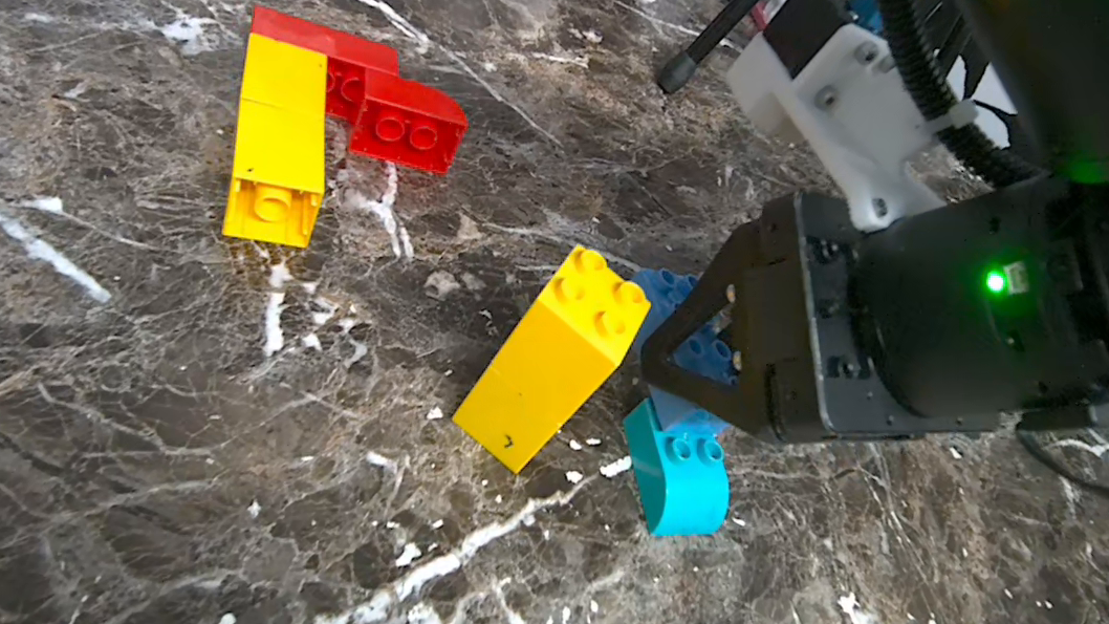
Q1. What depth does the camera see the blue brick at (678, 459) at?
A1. 10.9 inches

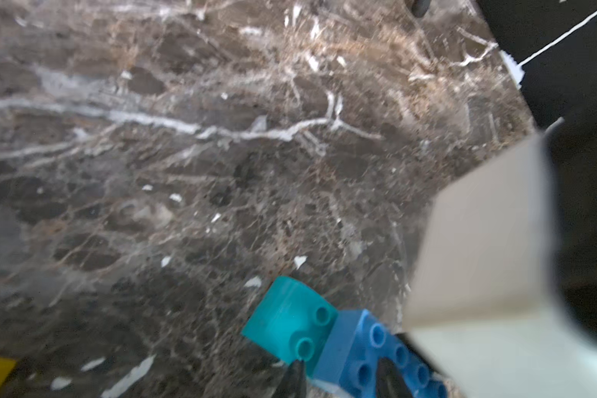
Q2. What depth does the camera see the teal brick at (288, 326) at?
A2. 4.7 inches

